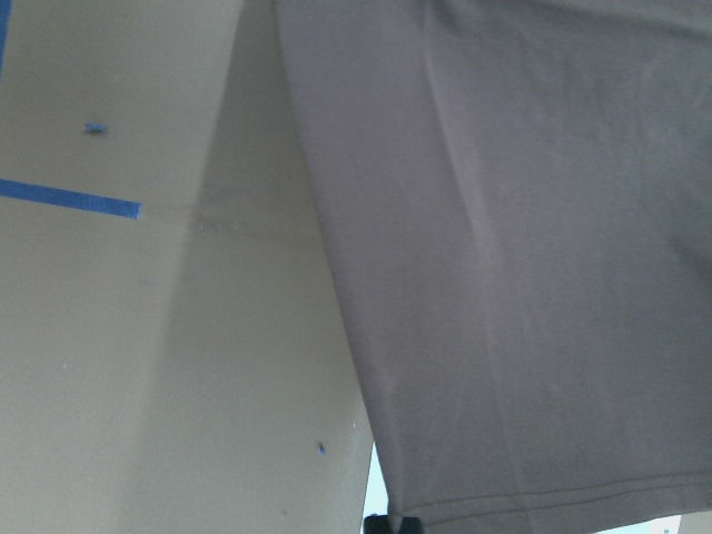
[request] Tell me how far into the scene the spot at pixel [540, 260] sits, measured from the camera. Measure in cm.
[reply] 30.9
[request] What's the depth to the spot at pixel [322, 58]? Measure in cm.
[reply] 28.7
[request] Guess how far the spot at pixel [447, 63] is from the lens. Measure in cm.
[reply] 30.6
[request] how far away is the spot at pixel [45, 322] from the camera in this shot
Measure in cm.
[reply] 32.0
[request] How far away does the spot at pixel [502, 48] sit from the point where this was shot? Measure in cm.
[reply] 31.9
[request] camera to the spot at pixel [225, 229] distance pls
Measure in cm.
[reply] 33.7
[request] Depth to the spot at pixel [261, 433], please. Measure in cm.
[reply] 35.3
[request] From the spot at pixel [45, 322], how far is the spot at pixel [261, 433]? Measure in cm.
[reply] 15.4
